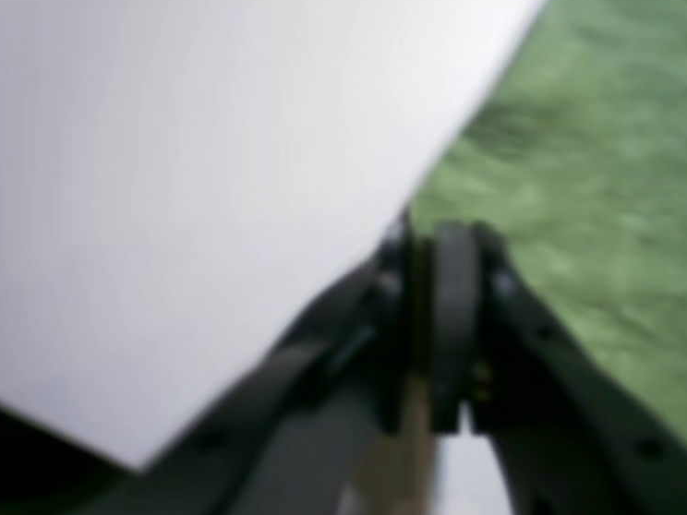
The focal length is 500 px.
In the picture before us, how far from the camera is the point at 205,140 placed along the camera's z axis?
118mm

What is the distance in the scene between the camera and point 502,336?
0.086 metres

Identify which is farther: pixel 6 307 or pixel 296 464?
pixel 6 307

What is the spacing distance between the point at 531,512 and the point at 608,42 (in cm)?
11.1

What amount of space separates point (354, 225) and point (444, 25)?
5.1 centimetres

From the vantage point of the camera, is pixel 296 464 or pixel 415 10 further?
pixel 415 10

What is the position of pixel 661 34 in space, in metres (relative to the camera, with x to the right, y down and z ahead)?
(0.080, -0.057, 0.118)

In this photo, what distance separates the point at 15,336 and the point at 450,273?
0.311 ft

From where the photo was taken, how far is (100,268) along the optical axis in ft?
0.391

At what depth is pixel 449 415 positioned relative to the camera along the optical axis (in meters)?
0.098

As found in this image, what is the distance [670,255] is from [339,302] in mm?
92

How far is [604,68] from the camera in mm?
120

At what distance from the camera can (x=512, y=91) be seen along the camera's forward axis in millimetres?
120

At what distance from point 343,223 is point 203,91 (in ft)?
0.137

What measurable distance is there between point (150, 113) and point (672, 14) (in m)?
0.128

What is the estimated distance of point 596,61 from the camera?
0.392 feet

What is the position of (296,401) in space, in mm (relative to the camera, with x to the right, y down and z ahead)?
(-6, 20, 70)

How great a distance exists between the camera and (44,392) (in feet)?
0.396

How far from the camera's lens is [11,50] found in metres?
0.122

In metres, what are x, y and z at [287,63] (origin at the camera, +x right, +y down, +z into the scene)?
(-0.012, -0.043, 0.118)

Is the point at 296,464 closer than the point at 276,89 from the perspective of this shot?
Yes
